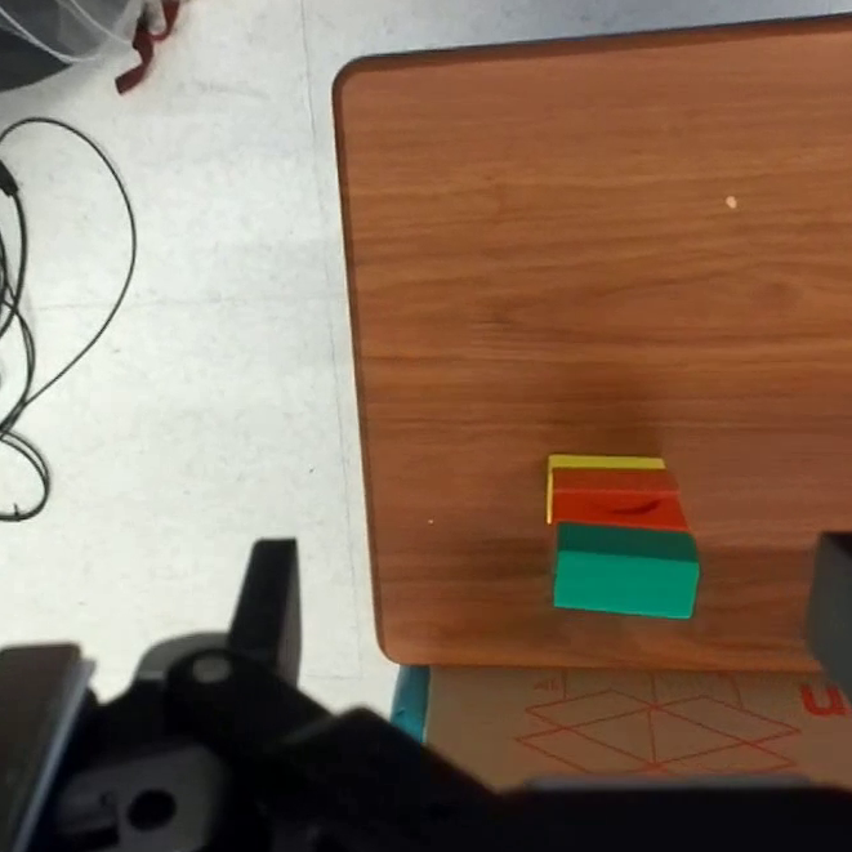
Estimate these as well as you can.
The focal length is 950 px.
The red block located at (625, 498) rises 8.0 centimetres from the table.
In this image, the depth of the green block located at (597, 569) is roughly 43.6 centimetres.
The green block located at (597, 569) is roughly 4.0 centimetres across.
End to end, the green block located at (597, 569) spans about 6.4 centimetres.
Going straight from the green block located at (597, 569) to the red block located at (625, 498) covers 5.7 centimetres.
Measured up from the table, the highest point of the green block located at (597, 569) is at 11.9 centimetres.
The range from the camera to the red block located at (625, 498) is 47.8 centimetres.
